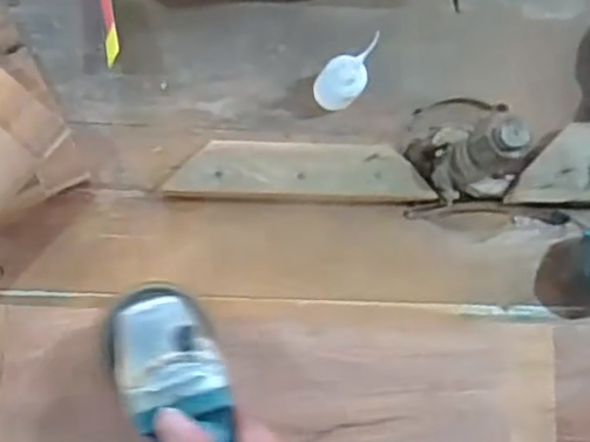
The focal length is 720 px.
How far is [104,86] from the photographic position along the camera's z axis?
60.7 centimetres

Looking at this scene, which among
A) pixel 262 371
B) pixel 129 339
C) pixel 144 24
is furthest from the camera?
pixel 144 24

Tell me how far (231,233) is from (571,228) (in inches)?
12.01

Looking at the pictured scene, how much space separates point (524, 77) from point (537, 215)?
0.428 feet

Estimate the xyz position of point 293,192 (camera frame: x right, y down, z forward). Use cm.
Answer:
(-0.3, -2.2, 59.8)

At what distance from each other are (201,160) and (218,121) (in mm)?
49

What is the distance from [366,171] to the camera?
626 mm

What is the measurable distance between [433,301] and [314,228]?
0.131 meters

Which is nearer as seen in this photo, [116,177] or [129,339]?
[129,339]

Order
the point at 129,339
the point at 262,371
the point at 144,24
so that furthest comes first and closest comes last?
1. the point at 144,24
2. the point at 262,371
3. the point at 129,339

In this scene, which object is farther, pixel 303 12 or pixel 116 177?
pixel 303 12

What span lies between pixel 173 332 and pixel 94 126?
0.211 meters

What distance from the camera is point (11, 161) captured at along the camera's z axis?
1.757 ft

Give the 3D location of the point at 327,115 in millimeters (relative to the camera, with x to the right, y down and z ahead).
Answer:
(26, -91, 648)

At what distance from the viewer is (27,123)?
557 mm

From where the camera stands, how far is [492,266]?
66.7 cm

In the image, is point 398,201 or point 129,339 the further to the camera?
point 398,201

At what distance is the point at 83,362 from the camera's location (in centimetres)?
54.3

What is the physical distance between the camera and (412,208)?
649 mm

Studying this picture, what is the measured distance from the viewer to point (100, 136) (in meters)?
0.596

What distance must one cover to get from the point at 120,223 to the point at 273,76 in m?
0.188

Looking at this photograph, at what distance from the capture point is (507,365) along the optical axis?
24.48 inches

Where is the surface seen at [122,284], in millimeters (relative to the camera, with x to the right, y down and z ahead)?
(-148, 54, 597)
